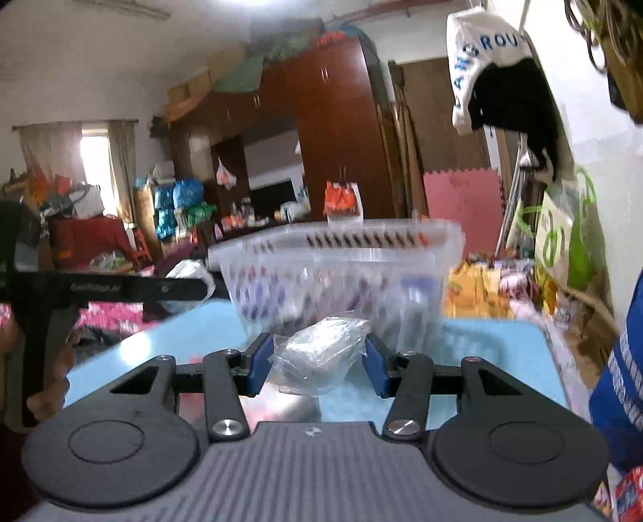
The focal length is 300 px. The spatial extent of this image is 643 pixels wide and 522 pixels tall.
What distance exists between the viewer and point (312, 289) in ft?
0.925

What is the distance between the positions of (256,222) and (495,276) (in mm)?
2593

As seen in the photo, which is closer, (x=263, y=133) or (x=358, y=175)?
(x=358, y=175)

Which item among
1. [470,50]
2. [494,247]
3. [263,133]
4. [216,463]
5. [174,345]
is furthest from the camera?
[263,133]

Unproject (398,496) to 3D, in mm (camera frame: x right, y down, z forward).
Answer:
(13, 38, 38)

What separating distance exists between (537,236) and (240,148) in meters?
3.337

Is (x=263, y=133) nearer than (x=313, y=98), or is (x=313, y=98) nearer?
(x=313, y=98)

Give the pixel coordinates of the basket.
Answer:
(342,249)

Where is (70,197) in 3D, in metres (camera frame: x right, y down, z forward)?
(-2.499, -0.714, 2.180)

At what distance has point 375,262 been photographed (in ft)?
0.749

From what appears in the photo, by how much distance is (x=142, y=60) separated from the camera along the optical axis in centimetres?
254.2

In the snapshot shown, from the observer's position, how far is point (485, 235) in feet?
7.893

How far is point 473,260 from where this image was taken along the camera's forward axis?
4.965 feet

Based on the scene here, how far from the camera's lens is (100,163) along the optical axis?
111.66 inches

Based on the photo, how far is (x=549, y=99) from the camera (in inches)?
31.51

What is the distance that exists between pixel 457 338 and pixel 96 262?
3.153 meters

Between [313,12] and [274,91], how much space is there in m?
1.075

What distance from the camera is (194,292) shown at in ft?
0.669
